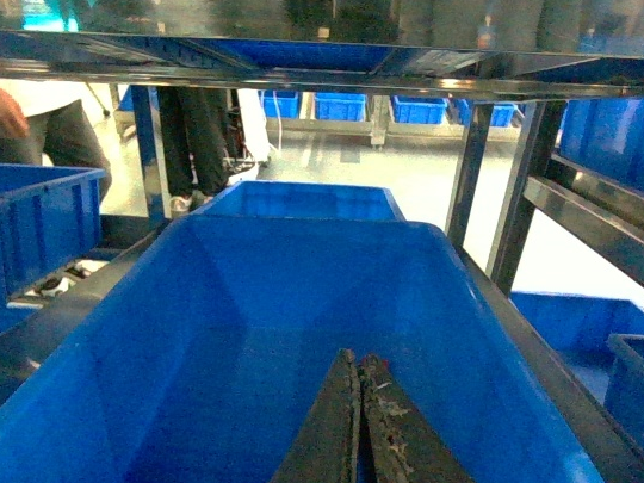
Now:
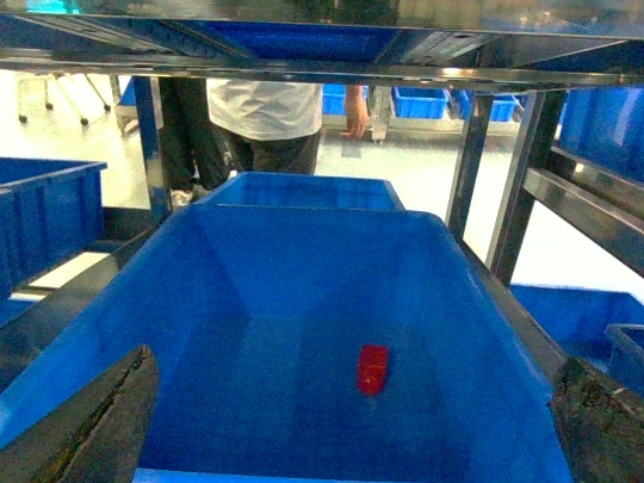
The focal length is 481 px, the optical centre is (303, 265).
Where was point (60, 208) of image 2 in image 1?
[56, 216]
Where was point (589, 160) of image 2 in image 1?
[590, 168]
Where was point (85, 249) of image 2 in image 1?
[82, 257]
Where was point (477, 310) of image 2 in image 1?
[479, 326]
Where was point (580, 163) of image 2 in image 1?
[580, 172]
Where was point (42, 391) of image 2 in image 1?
[32, 415]
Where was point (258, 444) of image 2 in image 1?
[256, 461]
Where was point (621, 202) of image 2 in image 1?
[622, 211]
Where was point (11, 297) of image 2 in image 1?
[8, 306]
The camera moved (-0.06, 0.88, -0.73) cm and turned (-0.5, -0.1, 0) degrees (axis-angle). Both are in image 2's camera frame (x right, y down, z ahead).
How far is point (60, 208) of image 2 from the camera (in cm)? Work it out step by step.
In image 1: (56, 216)
Lens distortion: small
Without the rotation = (56, 216) rotated by (0.5, 0.1, 0) degrees = (57, 212)
Parallax in y = 212 − 208 = 4 px, too small to triangulate
Depth ≈ 89.0 cm
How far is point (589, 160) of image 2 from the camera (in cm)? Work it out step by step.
In image 1: (590, 168)
Lens distortion: small
Without the rotation = (590, 168) rotated by (0.5, 0.1, 0) degrees = (592, 164)
Parallax in y = 164 − 160 = 4 px, too small to triangulate
Depth ≈ 83.2 cm
